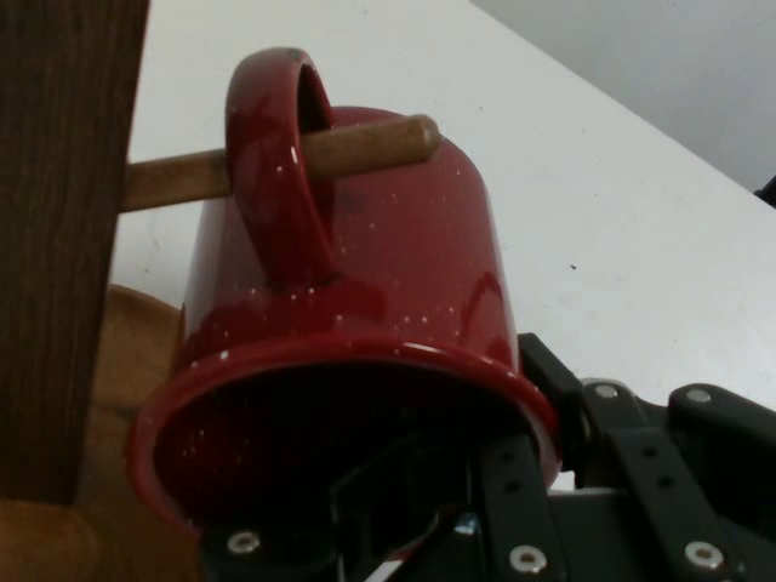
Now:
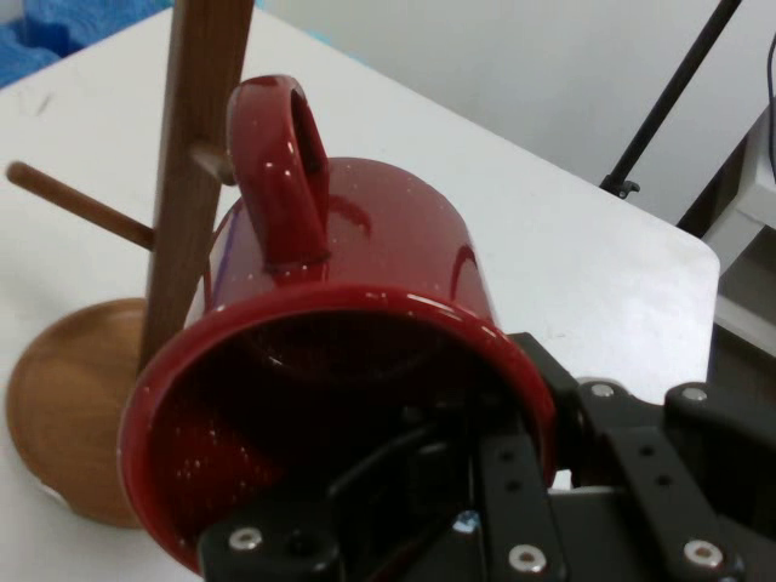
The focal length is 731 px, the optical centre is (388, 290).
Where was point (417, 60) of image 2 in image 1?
[519, 21]
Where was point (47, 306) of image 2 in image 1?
out of view
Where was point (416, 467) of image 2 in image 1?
moved
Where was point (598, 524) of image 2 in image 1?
on the gripper
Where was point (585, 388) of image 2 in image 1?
on the gripper
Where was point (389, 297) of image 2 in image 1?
moved
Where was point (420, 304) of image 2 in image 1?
moved
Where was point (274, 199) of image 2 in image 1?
moved
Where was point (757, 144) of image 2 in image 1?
out of view
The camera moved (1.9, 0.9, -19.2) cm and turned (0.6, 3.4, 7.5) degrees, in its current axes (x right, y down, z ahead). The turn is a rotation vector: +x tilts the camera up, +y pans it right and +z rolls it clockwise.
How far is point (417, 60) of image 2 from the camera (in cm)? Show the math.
Same point in image 1: (519, 21)
Lens distortion: small
Without the rotation = (519, 21) rotated by (-0.6, -3.4, -7.5) degrees = (439, 20)
Parallax in y = 20 - 60 = -40 px
Pixels from centre = 20 - 290 = -270 px
Depth = (focal length * move down - pixels from centre * move ahead) / parallax = (731 * 0.9 - (-270) * (-19.2)) / (-40) = (657.9 - 5184) / (-40) = -4526.1 / (-40) = 113.2 cm
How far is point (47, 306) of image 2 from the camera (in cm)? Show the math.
Same point in image 1: out of view, so can't triangulate
Estimated depth: about 45.3 cm
